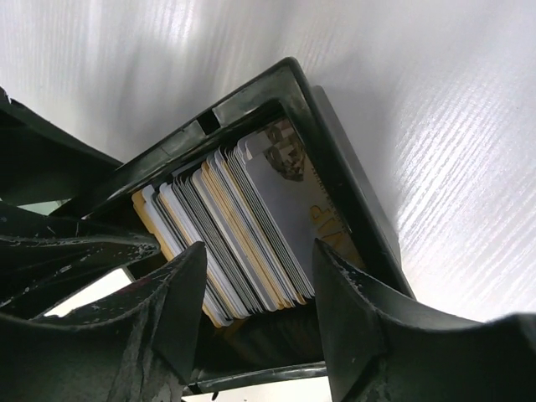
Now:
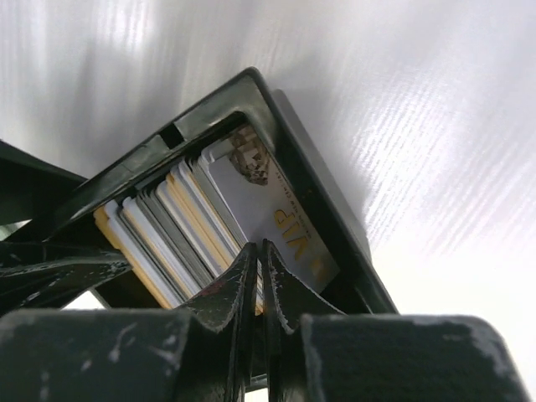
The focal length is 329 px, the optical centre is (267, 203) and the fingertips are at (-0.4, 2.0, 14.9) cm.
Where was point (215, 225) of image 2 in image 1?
[245, 216]
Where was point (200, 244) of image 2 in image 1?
[229, 234]
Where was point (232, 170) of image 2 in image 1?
[268, 166]
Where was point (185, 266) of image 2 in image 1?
[213, 253]
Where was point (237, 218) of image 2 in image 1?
[271, 211]
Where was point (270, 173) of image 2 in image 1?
[306, 169]
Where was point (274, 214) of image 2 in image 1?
[309, 210]
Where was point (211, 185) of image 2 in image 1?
[245, 177]
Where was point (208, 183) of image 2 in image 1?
[242, 175]
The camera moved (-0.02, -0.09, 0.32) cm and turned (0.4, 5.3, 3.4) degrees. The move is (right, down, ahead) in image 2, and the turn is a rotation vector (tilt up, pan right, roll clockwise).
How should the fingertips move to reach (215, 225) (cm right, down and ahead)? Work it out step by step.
In image 1: (245, 216)
Lens distortion: small
Corrected for the turn = (245, 216) rotated by (-0.4, -5.3, -3.4) degrees = (215, 221)
Shift in y = 221 - 225 = -4 px, too small to triangulate
Depth by eye: about 15.3 cm
Right of the camera = (x - centre x) * depth / focal length = (215 - 267) * 15.3 / 329 = -2.4 cm
Down from the camera = (y - centre y) * depth / focal length = (225 - 203) * 15.3 / 329 = 1.0 cm
From the fingertips = (right, down, depth) - fingertips = (-2.4, 1.0, 15.3) - (-0.4, 2.0, 14.9) = (-2.0, -1.0, 0.4) cm
Between the fingers? maybe
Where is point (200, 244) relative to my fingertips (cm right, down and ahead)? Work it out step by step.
In image 1: (229, 234)
Lens distortion: small
Corrected for the turn = (229, 234) rotated by (-0.4, -5.3, -3.4) degrees = (200, 240)
Shift in y = 240 - 244 = -4 px, too small to triangulate
Depth by eye: about 15.8 cm
Right of the camera = (x - centre x) * depth / focal length = (200 - 267) * 15.8 / 329 = -3.2 cm
Down from the camera = (y - centre y) * depth / focal length = (244 - 203) * 15.8 / 329 = 2.0 cm
From the fingertips = (right, down, depth) - fingertips = (-3.2, 2.0, 15.8) - (-0.4, 2.0, 14.9) = (-2.8, 0.0, 0.9) cm
Between the fingers? maybe
